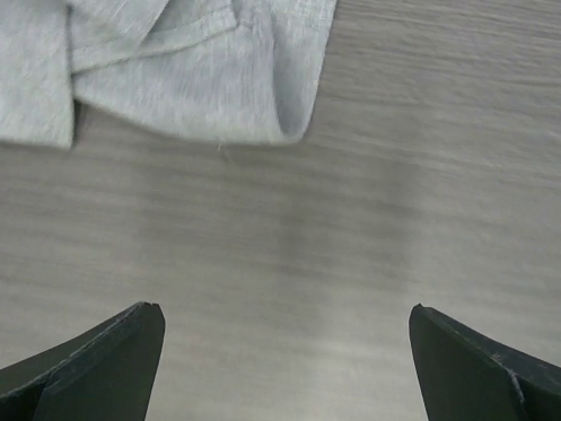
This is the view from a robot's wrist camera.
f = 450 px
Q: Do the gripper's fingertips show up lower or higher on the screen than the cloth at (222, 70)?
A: lower
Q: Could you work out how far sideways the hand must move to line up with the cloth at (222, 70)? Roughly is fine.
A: left 33 millimeters
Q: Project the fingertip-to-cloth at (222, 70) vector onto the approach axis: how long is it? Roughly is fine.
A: around 141 millimeters
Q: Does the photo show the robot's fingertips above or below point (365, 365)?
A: above
